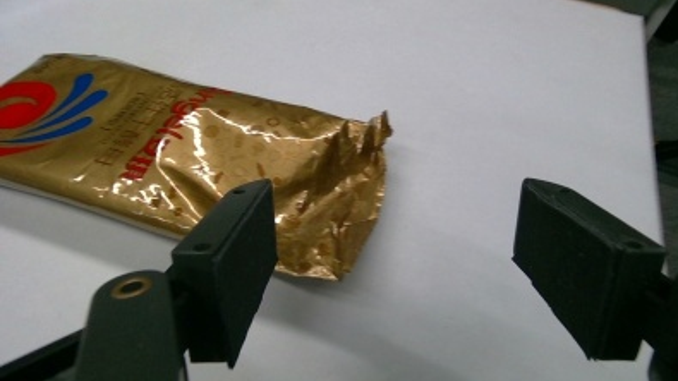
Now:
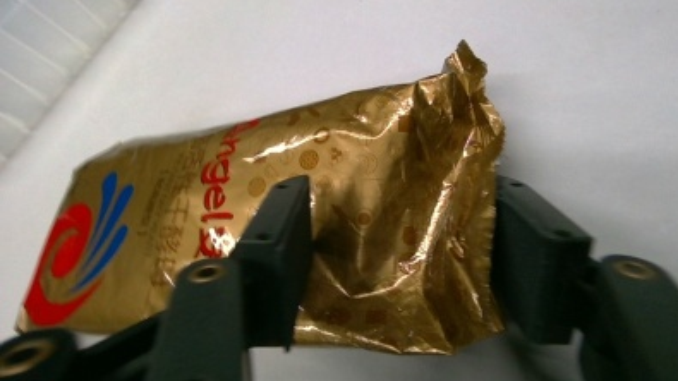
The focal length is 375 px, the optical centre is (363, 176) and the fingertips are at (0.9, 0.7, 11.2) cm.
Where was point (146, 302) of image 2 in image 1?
[83, 171]
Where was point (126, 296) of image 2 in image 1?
[65, 161]
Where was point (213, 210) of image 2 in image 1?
[169, 128]
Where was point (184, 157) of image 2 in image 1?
[162, 89]
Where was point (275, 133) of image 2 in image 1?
[240, 105]
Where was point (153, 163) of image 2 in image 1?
[133, 83]
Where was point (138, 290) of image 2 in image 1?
[79, 161]
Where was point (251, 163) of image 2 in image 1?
[213, 115]
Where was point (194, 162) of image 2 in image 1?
[170, 96]
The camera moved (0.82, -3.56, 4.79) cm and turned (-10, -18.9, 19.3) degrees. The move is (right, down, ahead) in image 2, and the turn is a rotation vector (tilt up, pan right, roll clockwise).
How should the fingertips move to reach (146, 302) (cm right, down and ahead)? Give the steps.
Match in image 1: (83, 171)
Lens distortion: small
Corrected for the turn = (83, 171) rotated by (10, 18.9, -19.3) degrees = (242, 172)
Shift in y = 172 - 302 = -130 px
Pixels from centre = 172 - 176 = -4 px
Depth = (focal length * move down - pixels from centre * move ahead) / shift = (375 * (-3.56) - (-4) * 4.79) / (-130) = (-1335 - (-19.16)) / (-130) = -1315.84 / (-130) = 10.1 cm
Right of the camera = (x - centre x) * depth / focal length = (146 - 363) * 10.1 / 375 = -5.8 cm
Down from the camera = (y - centre y) * depth / focal length = (302 - 176) * 10.1 / 375 = 3.4 cm
From the fingertips = (right, down, depth) - fingertips = (-5.8, 3.4, 10.1) - (0.9, 0.7, 11.2) = (-6.7, 2.7, -1.1) cm
Between the fingers? no
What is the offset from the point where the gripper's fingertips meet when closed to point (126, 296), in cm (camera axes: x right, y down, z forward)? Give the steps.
Match in image 1: (65, 161)
Lens distortion: small
Corrected for the turn = (65, 161) rotated by (10, 18.9, -19.3) degrees = (227, 168)
Shift in y = 168 - 296 = -128 px
Pixels from centre = 168 - 176 = -8 px
Depth = (focal length * move down - pixels from centre * move ahead) / shift = (375 * (-3.56) - (-8) * 4.79) / (-128) = (-1335 - (-38.32)) / (-128) = -1296.68 / (-128) = 10.1 cm
Right of the camera = (x - centre x) * depth / focal length = (126 - 363) * 10.1 / 375 = -6.4 cm
Down from the camera = (y - centre y) * depth / focal length = (296 - 176) * 10.1 / 375 = 3.2 cm
From the fingertips = (right, down, depth) - fingertips = (-6.4, 3.2, 10.1) - (0.9, 0.7, 11.2) = (-7.3, 2.5, -1.1) cm
Between the fingers? no
